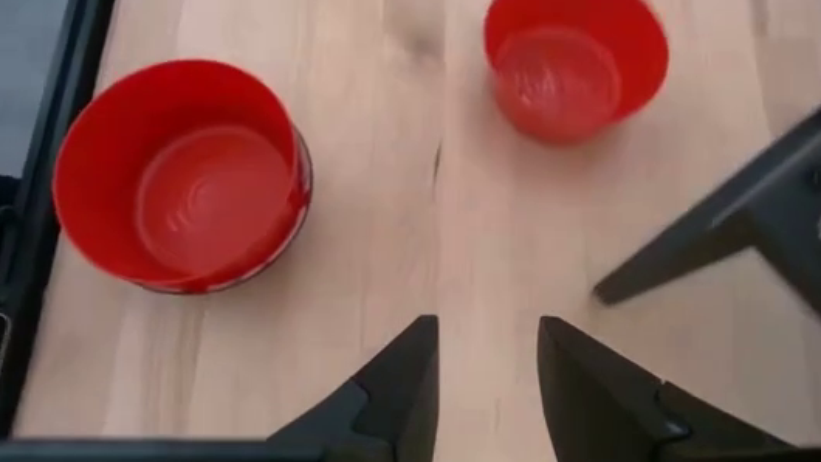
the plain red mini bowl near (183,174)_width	12 centimeters
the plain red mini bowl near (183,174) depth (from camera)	29 centimeters
